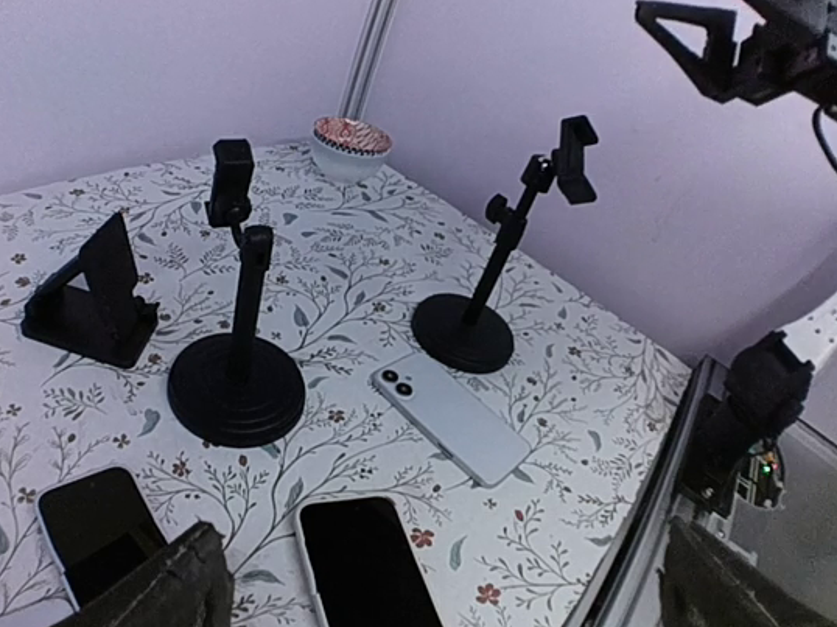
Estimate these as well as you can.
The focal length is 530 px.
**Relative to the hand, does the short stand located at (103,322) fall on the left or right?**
left

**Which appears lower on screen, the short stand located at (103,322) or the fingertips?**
the fingertips

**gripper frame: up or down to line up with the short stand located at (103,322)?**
down

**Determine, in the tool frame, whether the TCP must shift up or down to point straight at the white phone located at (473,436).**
down

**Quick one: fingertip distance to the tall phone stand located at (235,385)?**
roughly 13.0 inches

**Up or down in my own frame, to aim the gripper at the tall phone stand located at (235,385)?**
down

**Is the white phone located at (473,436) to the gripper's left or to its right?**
right

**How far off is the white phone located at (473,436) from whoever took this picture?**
roughly 17.6 inches

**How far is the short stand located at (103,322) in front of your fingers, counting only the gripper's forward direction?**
roughly 9.5 inches

